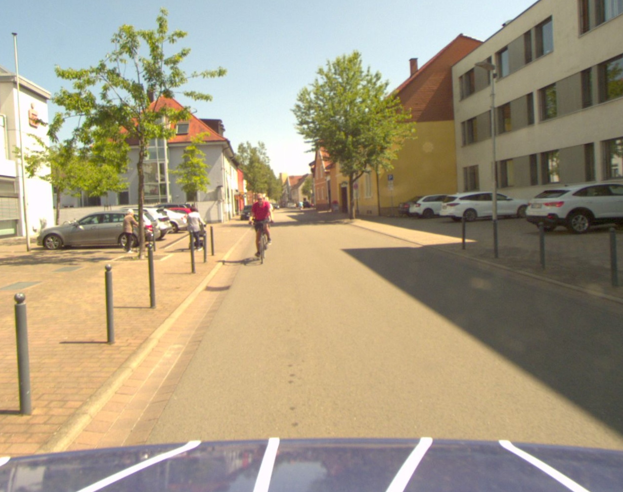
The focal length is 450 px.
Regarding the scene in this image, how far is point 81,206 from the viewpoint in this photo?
1676 inches

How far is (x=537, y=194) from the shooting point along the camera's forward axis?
2496cm

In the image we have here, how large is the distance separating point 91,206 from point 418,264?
41.6 metres

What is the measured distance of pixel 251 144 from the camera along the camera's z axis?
4495 centimetres

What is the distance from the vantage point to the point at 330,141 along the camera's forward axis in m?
30.7

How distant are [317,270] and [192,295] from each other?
133 inches

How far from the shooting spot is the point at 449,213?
23158 millimetres

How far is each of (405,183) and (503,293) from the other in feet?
89.0

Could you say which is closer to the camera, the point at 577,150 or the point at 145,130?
the point at 145,130

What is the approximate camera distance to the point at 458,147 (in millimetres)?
33986

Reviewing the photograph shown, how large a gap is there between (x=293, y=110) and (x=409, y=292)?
27.5 meters

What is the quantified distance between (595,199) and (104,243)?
1681cm

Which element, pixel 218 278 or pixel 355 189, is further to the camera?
pixel 355 189

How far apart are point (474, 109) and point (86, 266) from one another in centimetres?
2714

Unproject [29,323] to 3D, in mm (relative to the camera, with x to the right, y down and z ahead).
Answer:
(-4238, 1153, 6469)

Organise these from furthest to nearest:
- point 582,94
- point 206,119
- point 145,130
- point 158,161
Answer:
point 206,119, point 158,161, point 582,94, point 145,130

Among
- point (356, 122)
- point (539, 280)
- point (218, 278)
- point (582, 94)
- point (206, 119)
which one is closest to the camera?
point (539, 280)

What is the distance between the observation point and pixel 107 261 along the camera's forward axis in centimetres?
1386

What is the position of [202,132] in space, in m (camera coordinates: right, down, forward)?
(-10.17, -10.38, 39.70)

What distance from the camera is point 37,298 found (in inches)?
331

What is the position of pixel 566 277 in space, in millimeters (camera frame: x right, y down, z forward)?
(4674, 566, 8896)

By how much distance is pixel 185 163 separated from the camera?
1548 inches

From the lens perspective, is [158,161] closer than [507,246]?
No
